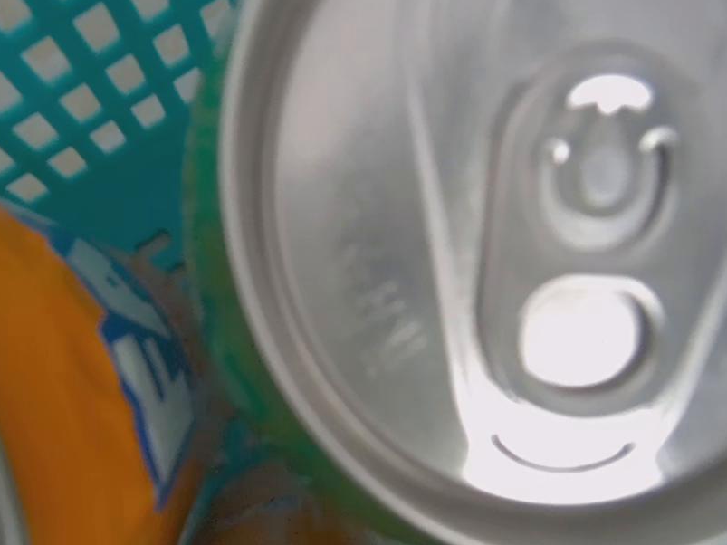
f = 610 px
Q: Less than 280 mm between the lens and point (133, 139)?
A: yep
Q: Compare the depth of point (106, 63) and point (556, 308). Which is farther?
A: point (106, 63)
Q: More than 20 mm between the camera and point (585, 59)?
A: yep
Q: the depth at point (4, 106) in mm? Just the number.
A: 112
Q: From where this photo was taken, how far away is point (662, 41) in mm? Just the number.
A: 49
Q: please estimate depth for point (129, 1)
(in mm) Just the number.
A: 110
